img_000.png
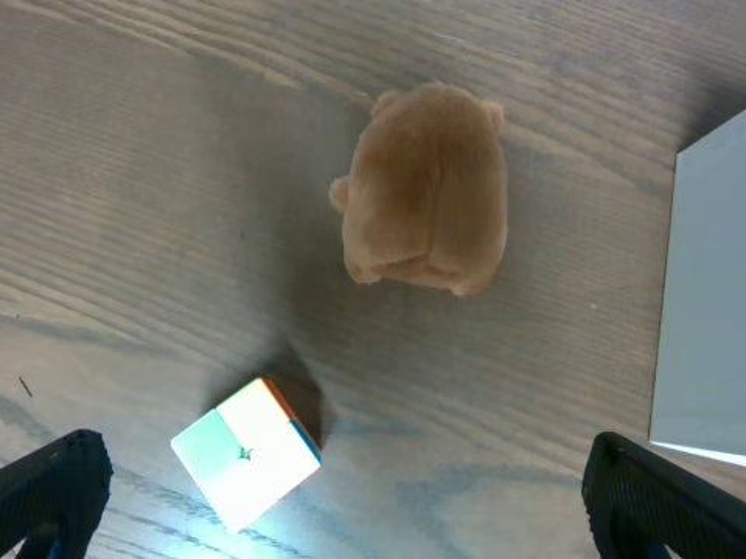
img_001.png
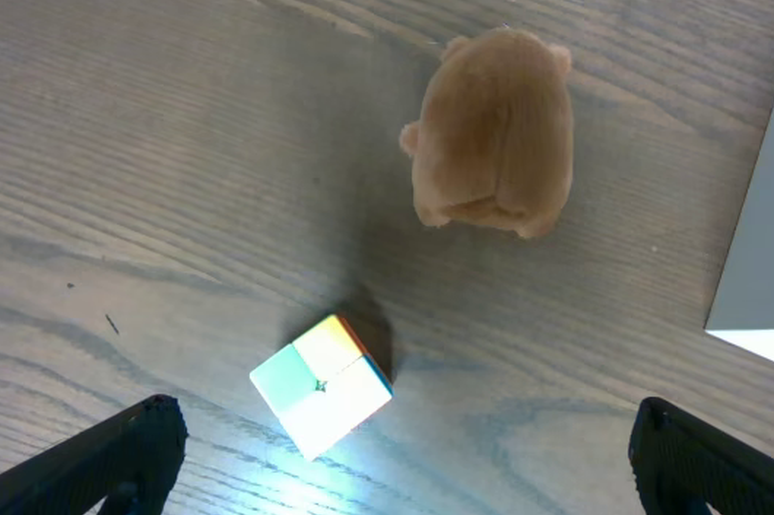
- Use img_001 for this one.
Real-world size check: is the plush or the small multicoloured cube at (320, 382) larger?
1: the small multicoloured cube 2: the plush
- 2: the plush
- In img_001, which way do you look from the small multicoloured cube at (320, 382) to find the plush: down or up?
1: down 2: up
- 2: up
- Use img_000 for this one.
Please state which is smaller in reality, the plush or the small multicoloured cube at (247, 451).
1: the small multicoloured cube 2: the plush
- 1: the small multicoloured cube
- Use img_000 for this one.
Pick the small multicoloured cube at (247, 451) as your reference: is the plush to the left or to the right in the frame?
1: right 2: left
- 1: right
